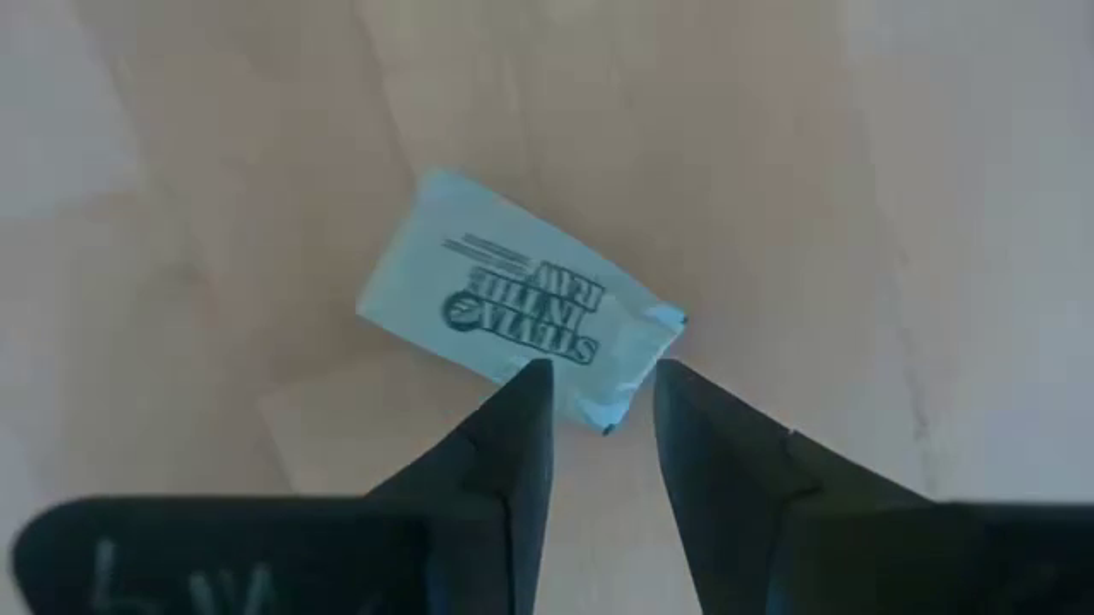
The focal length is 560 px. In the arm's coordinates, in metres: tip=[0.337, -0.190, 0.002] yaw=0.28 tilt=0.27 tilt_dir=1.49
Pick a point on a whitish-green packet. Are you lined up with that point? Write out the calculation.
Whitish-green packet: pixel (515, 322)
Where the gripper would land: (590, 388)
Offset right in the picture ~ -0.016 m
Offset up in the picture ~ 0.014 m
Picture right, in the arm's axes = (cos(yaw), sin(yaw)) = (cos(0.28), sin(0.28)) = (0.961, 0.276)
Picture up, in the arm's axes = (-sin(yaw), cos(yaw)) = (-0.276, 0.961)
Move = offset right * picture right + offset up * picture up = -0.016 * (0.961, 0.276) + 0.014 * (-0.276, 0.961) = (-0.019, 0.009) m
New position = tip + move = (0.337, -0.190) + (-0.019, 0.009) = (0.318, -0.181) m
Distance to move = sqrt((-0.019)**2 + 0.009**2) = 0.021 m
Lined up (within 0.02 m)? 0.021 >= 0.02, so no
